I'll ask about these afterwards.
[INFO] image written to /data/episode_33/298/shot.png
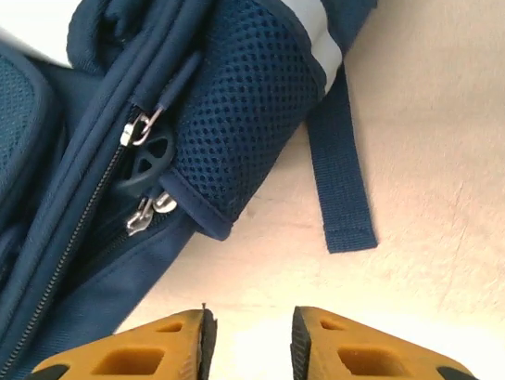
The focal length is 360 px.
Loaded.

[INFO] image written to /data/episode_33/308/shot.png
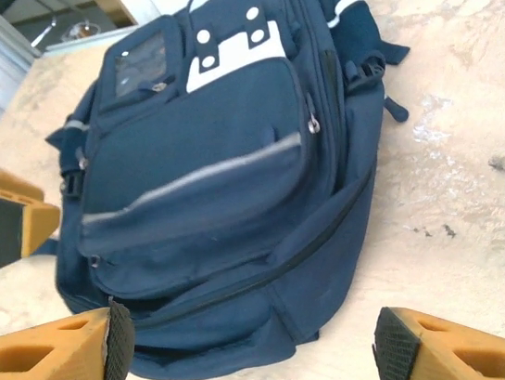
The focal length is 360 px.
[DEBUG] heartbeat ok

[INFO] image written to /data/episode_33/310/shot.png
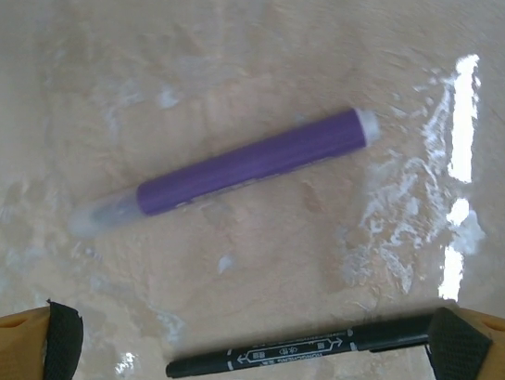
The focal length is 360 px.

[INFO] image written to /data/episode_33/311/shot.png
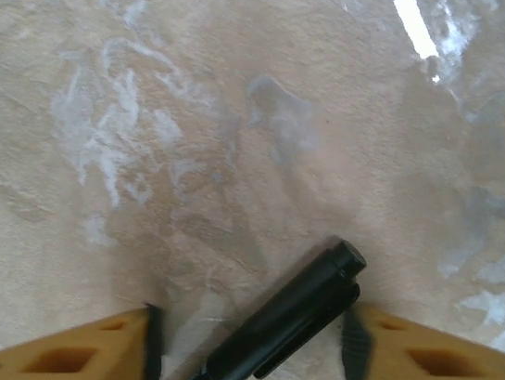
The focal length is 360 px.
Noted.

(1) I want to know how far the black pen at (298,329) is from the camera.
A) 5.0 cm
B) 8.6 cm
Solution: B)
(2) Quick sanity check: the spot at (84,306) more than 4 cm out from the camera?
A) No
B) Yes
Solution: B)
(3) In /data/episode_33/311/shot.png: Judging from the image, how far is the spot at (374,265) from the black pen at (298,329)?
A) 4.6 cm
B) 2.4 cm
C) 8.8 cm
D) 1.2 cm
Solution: B)
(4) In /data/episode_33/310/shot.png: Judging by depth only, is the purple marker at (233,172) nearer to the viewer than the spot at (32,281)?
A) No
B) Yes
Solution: B)
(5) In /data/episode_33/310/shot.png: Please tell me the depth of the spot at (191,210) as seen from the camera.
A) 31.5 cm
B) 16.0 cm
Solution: B)
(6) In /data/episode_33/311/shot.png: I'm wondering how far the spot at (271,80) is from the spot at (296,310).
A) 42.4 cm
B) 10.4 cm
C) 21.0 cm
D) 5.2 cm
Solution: D)
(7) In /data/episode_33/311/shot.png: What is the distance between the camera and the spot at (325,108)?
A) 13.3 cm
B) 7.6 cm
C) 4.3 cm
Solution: B)
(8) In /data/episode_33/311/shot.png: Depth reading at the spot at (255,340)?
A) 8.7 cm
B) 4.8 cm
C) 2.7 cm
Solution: A)
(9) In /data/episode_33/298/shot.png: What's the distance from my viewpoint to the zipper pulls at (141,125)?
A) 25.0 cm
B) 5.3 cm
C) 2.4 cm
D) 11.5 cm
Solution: D)
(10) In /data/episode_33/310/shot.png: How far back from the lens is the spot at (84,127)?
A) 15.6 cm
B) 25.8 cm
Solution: A)
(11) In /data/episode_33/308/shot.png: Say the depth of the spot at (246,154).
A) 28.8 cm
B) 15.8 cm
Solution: A)
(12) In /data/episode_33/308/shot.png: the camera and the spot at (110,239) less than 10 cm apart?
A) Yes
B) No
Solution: B)
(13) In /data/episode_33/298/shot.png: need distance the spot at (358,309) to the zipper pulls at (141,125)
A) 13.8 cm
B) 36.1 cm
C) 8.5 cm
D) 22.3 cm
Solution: A)
